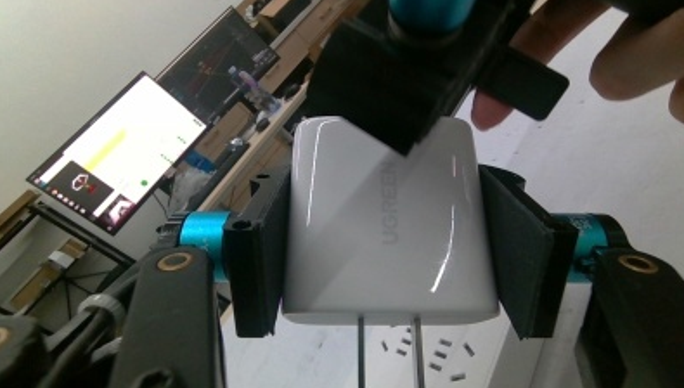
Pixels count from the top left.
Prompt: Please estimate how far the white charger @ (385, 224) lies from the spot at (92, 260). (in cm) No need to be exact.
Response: Just about 339 cm.

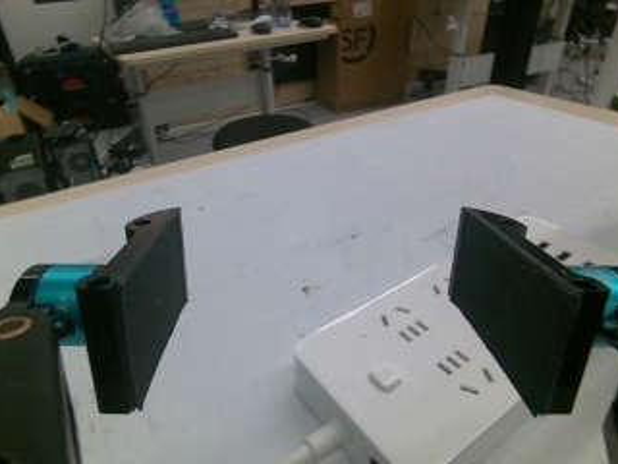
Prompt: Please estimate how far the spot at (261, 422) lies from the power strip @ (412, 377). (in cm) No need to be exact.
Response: Just about 8 cm.

